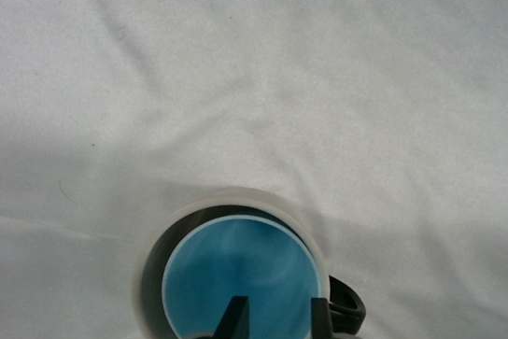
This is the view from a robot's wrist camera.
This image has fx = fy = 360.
In tool coordinates, the vertical delta from the gripper's pointing axis to the white mug seen at <150, 273> is 23 millimetres up.
The arm's lateral step to align the jaws with the white mug seen at <150, 273> is 62 millimetres left.
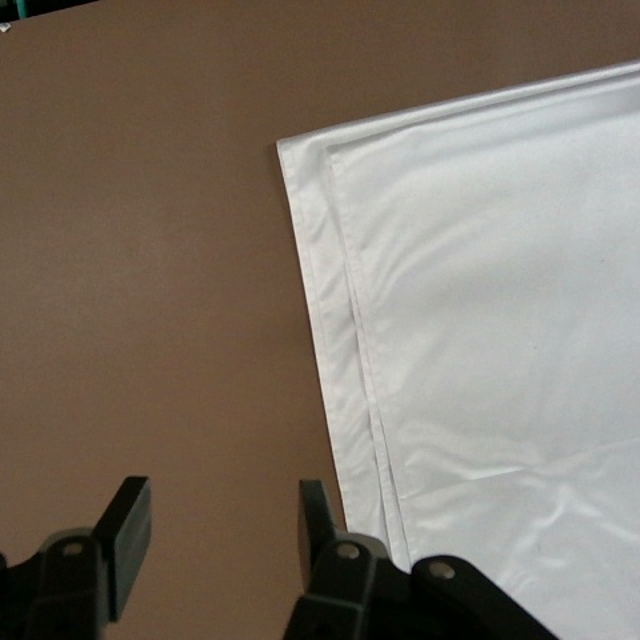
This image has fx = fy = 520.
In tool coordinates, the vertical delta from the gripper's pointing axis to the cloth seen at <519, 332> is 26 millimetres up.
The arm's lateral step to align the jaws with the cloth seen at <519, 332> is 266 millimetres right.
